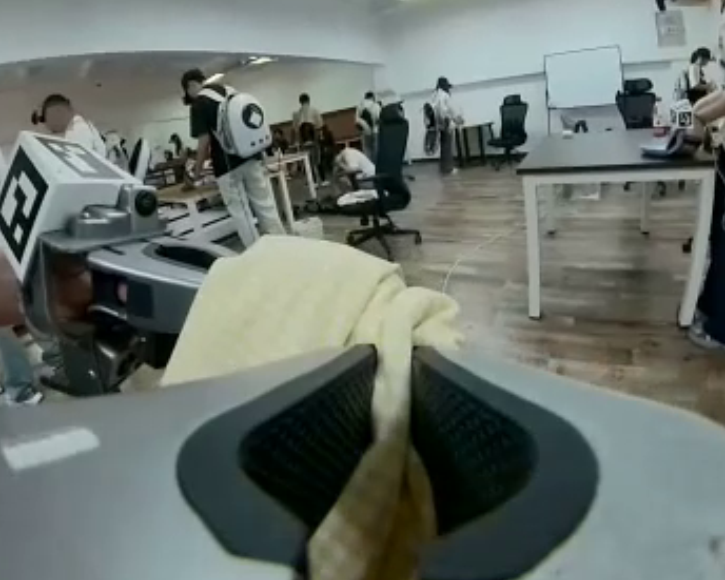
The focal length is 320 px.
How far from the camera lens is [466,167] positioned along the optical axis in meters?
4.529

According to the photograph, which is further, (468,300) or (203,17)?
(203,17)

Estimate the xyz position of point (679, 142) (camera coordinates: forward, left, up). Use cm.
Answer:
(68.5, -107.0, 41.6)

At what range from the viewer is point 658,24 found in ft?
7.226

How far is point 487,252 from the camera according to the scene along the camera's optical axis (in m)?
2.082

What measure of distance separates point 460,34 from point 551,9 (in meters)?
1.477

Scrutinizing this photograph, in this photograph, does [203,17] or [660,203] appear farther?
[203,17]

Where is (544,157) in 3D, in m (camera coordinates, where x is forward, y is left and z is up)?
(1.192, -0.820, 0.558)

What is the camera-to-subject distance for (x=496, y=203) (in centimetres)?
287.1

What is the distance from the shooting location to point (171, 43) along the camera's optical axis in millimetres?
2425

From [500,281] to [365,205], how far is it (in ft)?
3.484

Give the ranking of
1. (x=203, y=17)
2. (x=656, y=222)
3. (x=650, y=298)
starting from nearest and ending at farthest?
1. (x=650, y=298)
2. (x=656, y=222)
3. (x=203, y=17)

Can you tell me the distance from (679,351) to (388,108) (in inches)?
89.28

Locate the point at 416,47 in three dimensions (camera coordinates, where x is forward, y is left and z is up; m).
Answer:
(4.169, -0.833, 3.951)

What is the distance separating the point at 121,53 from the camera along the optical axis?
2.171 m

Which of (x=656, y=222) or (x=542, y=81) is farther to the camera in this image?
(x=542, y=81)

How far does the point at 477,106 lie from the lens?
4.238 meters

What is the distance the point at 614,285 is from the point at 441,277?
3.245 feet

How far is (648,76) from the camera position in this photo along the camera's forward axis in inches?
106.82

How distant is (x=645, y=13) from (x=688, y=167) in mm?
4435

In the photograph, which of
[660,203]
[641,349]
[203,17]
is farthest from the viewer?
[203,17]

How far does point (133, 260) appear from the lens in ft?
0.557

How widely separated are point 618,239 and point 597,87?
3217 mm
